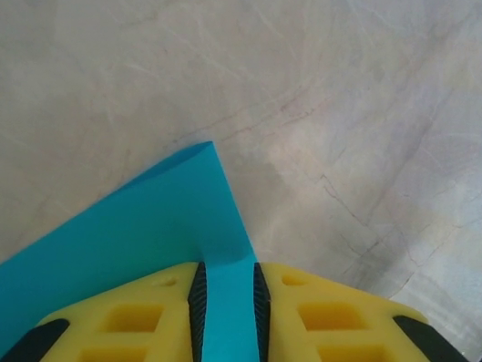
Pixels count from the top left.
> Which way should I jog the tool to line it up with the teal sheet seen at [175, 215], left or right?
left
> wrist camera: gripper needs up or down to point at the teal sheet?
up
